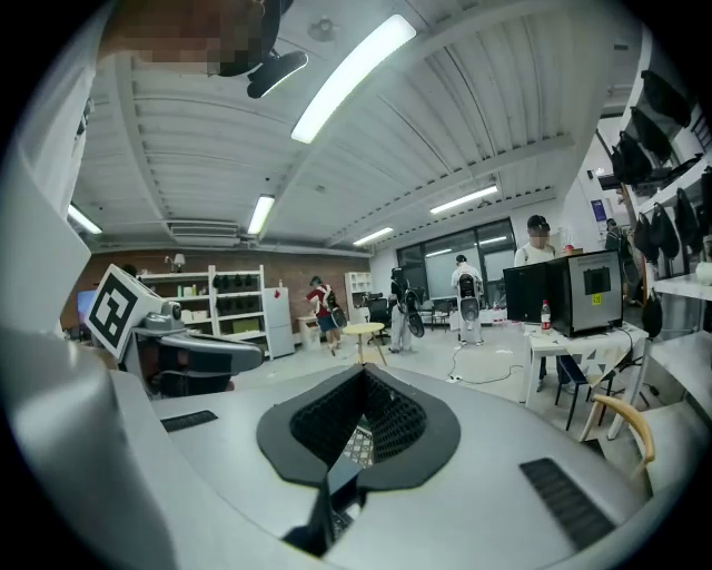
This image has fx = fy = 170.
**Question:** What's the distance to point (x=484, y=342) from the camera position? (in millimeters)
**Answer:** 2534 millimeters

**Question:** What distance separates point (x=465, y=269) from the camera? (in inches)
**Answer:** 102.7 inches

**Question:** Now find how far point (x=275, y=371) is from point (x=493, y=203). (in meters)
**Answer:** 5.760 meters

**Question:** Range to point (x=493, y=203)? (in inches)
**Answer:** 123.5 inches

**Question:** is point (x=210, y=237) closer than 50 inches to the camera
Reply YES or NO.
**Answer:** NO

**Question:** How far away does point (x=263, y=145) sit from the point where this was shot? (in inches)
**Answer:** 53.9 inches

